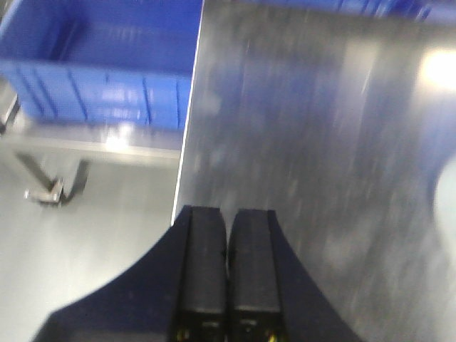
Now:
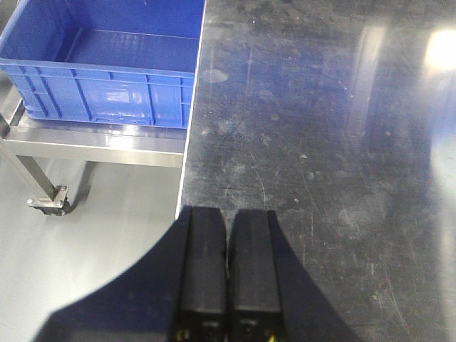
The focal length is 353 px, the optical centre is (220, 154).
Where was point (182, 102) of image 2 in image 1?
[178, 102]
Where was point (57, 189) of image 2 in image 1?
[53, 182]
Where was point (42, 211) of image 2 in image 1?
[39, 203]
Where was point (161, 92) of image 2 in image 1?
[157, 91]
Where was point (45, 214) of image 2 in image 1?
[42, 205]
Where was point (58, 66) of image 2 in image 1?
[53, 65]
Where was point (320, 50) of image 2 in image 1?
[313, 71]
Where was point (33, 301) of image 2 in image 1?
[31, 291]
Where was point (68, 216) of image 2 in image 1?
[64, 208]
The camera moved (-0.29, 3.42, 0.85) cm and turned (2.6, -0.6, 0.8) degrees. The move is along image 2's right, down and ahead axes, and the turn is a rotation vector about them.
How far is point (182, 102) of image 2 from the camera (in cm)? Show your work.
Match in image 1: (178, 102)
Lens distortion: small
With the camera's turn undone = (178, 102) rotated by (-2.6, 0.6, -0.8) degrees = (181, 119)
Parallax in y = 119 - 102 = 17 px
Pixels from centre = 119 - 154 = -35 px
Depth = (focal length * move down - pixels from centre * move ahead) / parallax = (353 * 3.42 - (-35) * 0.85) / 17 = (1207.26 - (-29.75)) / 17 = 1237.01 / 17 = 72.8 cm
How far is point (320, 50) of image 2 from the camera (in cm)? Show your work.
Match in image 1: (313, 71)
Lens distortion: small
With the camera's turn undone = (313, 71) rotated by (-2.6, 0.6, -0.8) degrees = (315, 86)
Parallax in y = 86 - 50 = 36 px
Pixels from centre = 86 - 154 = -68 px
Depth = (focal length * move down - pixels from centre * move ahead) / parallax = (353 * 3.42 - (-68) * 0.85) / 36 = (1207.26 - (-57.8)) / 36 = 1265.06 / 36 = 35.1 cm
